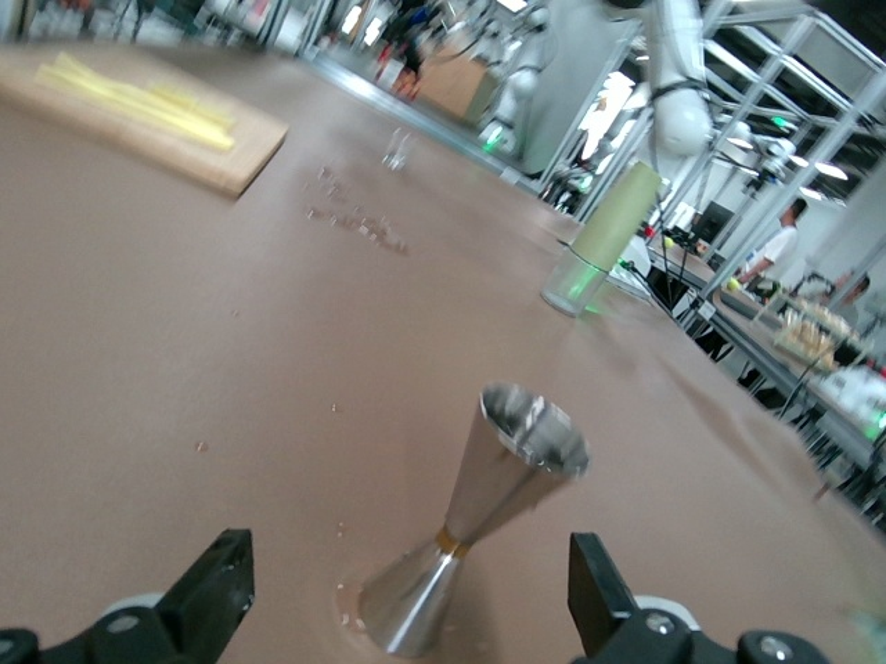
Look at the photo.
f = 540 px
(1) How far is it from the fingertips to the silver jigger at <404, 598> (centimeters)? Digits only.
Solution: 7.6
